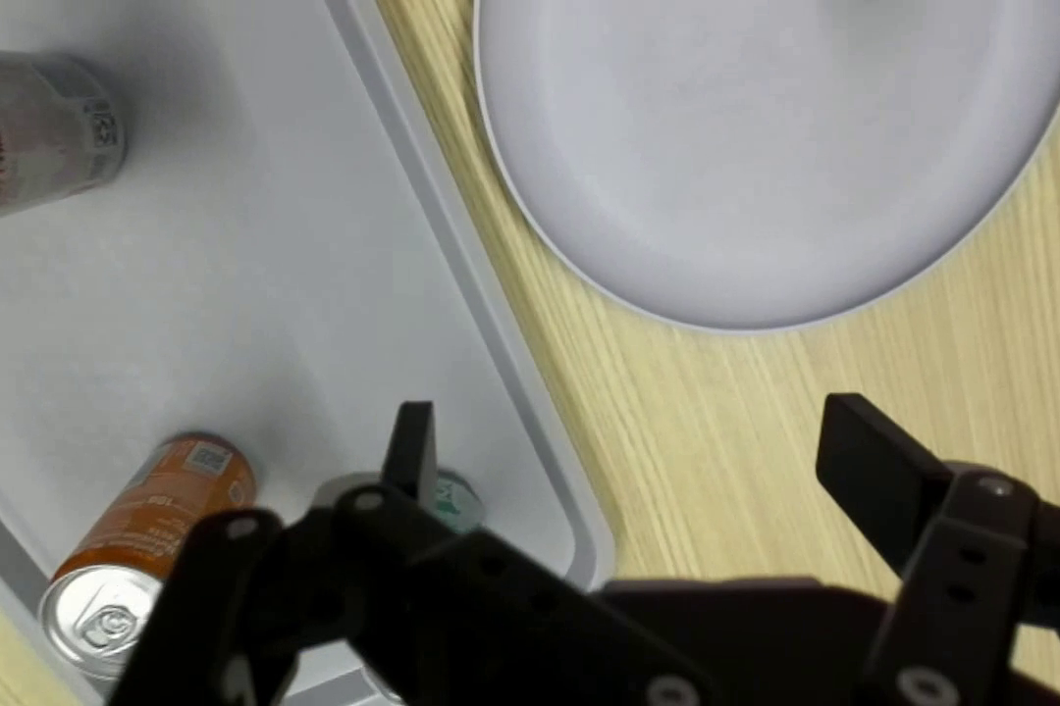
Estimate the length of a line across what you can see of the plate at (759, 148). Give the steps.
Real span ≈ 24.4 cm
Edges: (500, 166), (1025, 166)
Span in pixels = 1025 - 500 = 525 px
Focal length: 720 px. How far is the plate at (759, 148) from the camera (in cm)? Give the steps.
Distance from the camera = focal length * real span / span in pixels = 720 * 24.4 / 525 = 33.5 cm
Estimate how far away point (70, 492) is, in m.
0.37
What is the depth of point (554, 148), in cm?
32.2
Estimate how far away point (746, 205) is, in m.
0.34
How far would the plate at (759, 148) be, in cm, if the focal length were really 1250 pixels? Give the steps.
Distance from the camera = focal length * real span / span in pixels = 1250 * 24.4 / 525 = 58.1 cm
